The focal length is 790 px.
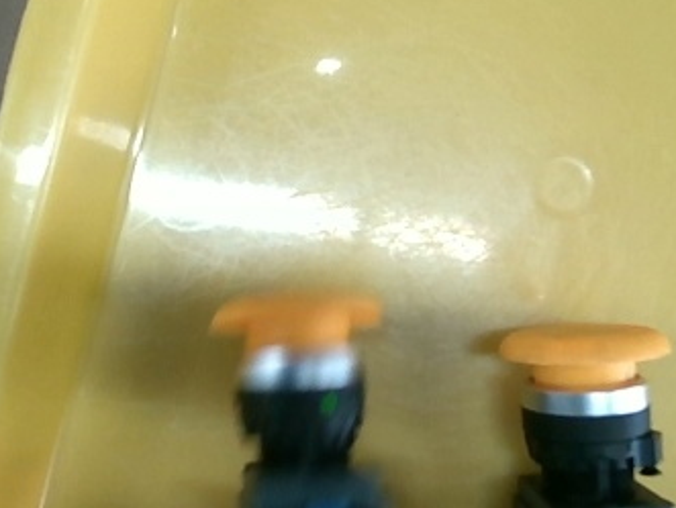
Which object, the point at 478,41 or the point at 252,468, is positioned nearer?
the point at 252,468

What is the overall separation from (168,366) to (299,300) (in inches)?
1.45

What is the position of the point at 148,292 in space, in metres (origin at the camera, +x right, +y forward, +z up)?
(-0.048, 0.198, -0.010)

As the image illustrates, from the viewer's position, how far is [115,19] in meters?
0.181

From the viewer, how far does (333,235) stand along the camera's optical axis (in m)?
0.202

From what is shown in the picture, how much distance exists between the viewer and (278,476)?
0.160 meters

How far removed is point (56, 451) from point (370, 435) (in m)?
0.079

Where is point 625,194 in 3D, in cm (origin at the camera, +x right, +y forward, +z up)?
(7.6, 20.8, 1.5)

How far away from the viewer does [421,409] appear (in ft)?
0.669

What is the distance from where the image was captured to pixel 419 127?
204 millimetres

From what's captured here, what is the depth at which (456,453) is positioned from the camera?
0.205 m

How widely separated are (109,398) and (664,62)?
0.168 m

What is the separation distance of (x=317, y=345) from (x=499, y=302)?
0.207 ft

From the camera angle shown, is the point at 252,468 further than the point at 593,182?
No

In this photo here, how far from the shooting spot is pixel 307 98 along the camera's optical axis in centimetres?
20.2

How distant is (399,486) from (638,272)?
3.33 inches

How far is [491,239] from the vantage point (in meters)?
0.205

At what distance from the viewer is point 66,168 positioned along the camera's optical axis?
0.583ft

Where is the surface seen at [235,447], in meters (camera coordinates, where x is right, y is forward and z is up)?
(-0.026, 0.200, -0.050)

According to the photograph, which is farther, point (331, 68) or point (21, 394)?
point (331, 68)
